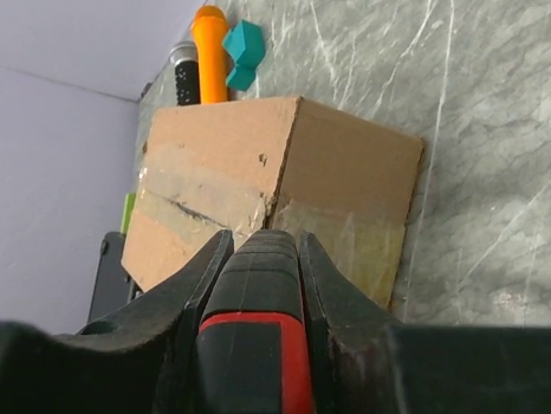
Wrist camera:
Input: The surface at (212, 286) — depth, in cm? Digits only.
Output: 10.1
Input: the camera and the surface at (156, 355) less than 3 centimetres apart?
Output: No
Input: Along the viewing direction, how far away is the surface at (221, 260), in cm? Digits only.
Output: 12.0
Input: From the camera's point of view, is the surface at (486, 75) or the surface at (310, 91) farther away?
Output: surface at (310, 91)
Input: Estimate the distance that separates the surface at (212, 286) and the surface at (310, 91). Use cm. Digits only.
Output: 34.9
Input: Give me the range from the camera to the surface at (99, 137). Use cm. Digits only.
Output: 94.1
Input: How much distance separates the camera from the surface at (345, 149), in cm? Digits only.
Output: 26.1
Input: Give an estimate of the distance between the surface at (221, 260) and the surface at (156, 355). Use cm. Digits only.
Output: 5.7
